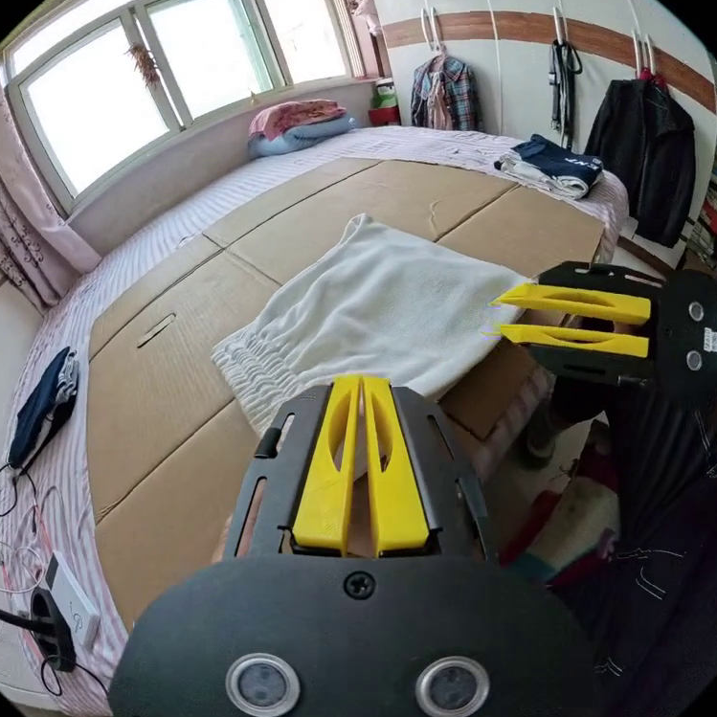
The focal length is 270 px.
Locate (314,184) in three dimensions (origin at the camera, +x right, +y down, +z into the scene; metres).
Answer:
(-0.183, -0.752, 1.024)

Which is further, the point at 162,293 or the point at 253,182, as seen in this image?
the point at 253,182

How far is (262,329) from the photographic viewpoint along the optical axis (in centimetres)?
42.2

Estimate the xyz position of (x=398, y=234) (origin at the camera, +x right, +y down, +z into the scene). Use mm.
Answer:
(89, -276, 563)

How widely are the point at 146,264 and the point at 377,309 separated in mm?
1330

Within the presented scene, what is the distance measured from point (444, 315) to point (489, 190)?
0.656 metres

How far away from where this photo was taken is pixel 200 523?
303 millimetres

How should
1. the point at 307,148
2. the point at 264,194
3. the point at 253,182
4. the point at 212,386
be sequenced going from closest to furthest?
the point at 212,386 → the point at 264,194 → the point at 253,182 → the point at 307,148

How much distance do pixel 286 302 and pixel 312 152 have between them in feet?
5.884

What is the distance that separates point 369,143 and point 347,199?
1095mm

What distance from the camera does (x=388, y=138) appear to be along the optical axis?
148.3cm

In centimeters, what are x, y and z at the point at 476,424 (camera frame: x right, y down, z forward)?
(15.7, 8.6, 33.2)

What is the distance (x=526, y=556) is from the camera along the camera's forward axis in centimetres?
40.6

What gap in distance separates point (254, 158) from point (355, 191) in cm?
202.5

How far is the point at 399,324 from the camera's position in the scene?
0.400 metres

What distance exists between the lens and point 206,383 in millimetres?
465

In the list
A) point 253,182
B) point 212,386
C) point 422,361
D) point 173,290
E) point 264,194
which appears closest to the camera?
point 422,361

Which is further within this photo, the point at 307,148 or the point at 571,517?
the point at 307,148

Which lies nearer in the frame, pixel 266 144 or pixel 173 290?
pixel 173 290

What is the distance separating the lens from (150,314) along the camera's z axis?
2.278 feet

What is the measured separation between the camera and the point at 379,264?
48.2 cm

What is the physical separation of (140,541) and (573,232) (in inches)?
45.22

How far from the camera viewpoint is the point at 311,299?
1.467 ft
